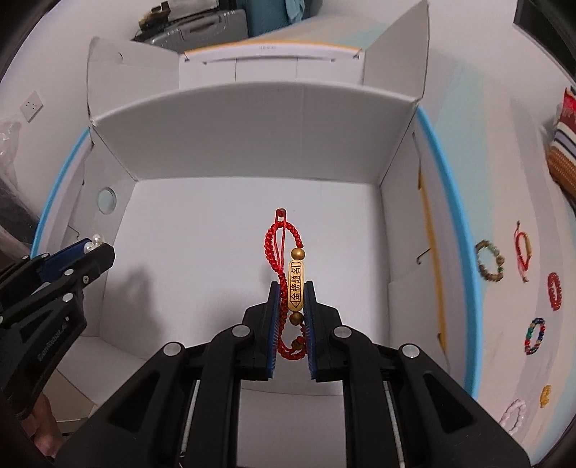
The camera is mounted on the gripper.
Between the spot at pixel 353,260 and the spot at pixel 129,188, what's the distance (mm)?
295 millimeters
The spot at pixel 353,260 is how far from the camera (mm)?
204 millimeters
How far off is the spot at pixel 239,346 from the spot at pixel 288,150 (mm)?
181 millimeters
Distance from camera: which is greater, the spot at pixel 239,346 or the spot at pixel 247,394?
The spot at pixel 247,394
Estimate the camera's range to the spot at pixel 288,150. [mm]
204 millimeters
